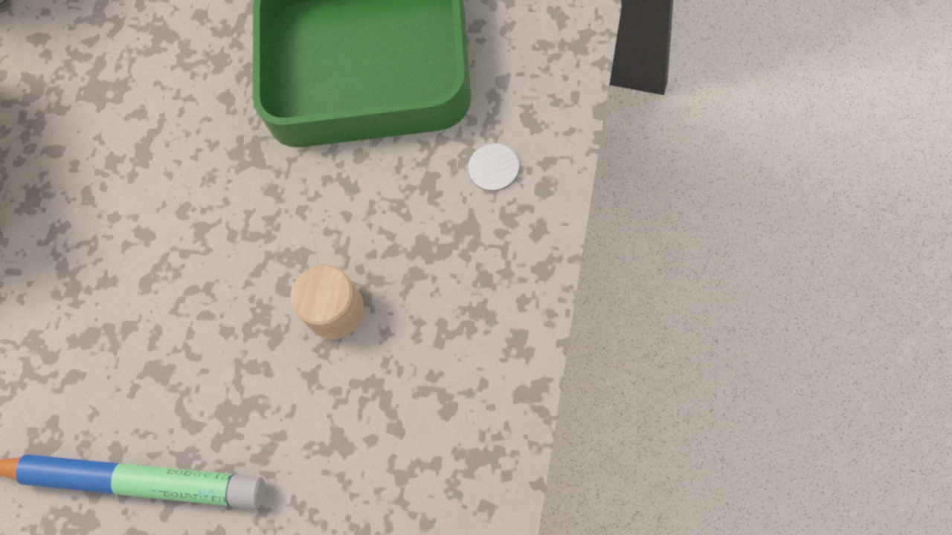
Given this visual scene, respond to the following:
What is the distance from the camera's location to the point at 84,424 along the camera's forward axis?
0.504 metres

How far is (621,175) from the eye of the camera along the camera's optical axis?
1.340m

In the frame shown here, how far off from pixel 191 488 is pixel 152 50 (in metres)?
0.233

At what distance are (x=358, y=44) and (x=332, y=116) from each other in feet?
0.182

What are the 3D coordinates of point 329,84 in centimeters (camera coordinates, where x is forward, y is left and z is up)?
(54.6, 7.2, 9.1)

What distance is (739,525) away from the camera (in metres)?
1.183

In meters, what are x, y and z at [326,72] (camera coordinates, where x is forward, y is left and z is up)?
(0.549, 0.075, 0.097)

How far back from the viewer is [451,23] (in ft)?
1.802

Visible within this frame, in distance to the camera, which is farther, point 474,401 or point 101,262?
point 101,262

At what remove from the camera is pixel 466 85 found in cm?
52.3

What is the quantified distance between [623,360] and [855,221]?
31.7cm

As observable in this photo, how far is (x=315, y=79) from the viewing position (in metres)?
0.548

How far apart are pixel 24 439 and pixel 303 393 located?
0.131 metres

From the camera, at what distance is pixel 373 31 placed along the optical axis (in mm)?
553

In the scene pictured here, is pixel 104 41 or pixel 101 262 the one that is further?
pixel 104 41

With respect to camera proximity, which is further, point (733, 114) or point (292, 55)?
point (733, 114)

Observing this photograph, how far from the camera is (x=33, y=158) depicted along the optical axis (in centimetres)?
55.7

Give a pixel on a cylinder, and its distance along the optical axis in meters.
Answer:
[327,302], 0.483 meters
